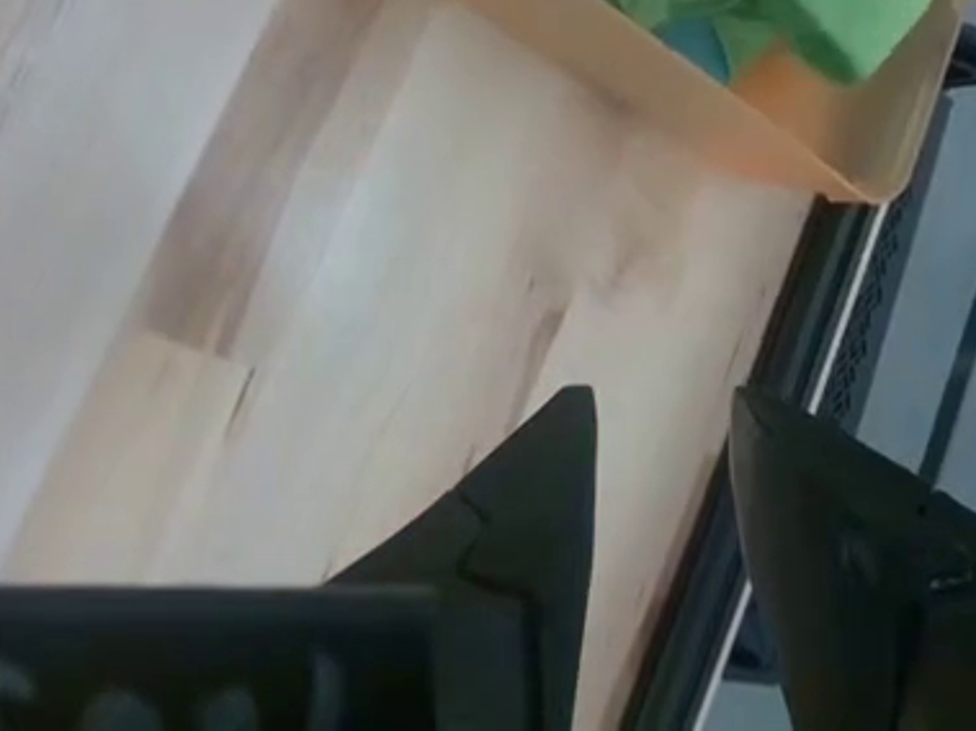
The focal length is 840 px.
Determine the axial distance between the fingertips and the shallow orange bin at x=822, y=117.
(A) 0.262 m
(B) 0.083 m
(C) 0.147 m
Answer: (A) 0.262 m
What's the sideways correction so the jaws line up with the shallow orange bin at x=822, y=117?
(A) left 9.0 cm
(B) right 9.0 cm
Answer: (B) right 9.0 cm
